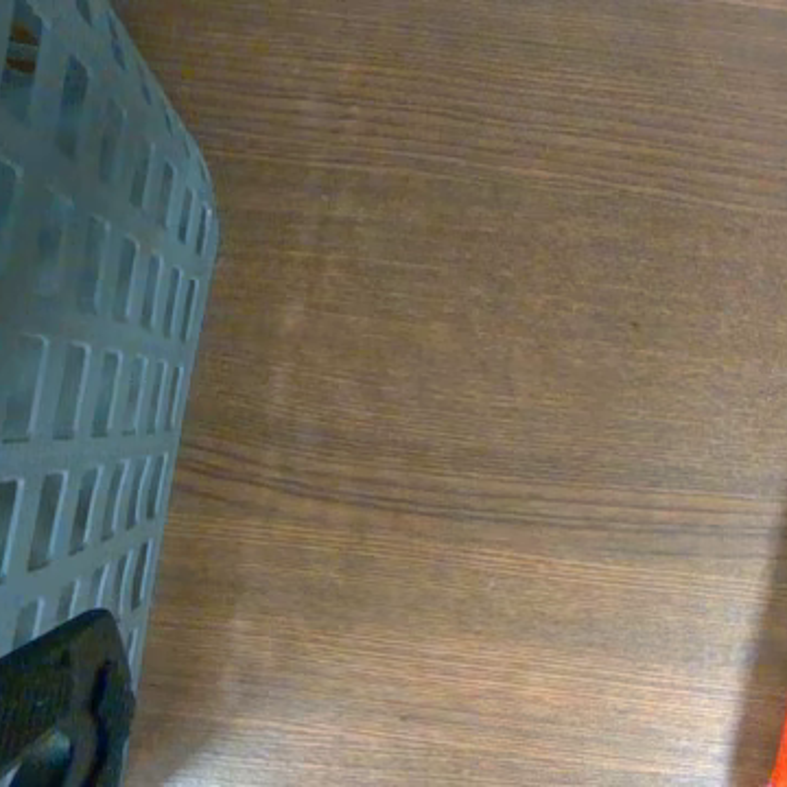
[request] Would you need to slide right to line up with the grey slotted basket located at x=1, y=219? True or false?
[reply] False.
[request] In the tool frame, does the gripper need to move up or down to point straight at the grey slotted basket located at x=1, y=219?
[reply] Up.
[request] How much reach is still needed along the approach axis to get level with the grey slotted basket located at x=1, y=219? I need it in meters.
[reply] Approximately 0.108 m.
